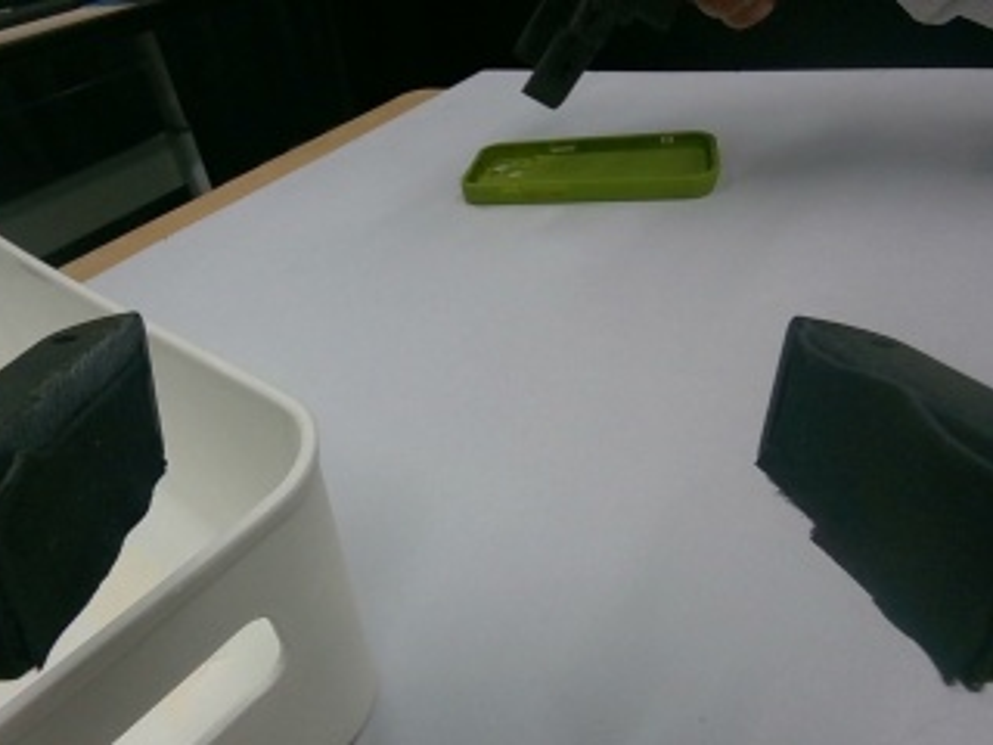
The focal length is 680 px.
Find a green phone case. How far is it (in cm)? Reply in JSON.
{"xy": [628, 166], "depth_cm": 43.7}
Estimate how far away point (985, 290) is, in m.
0.281
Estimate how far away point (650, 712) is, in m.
0.170
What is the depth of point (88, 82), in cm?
186.6
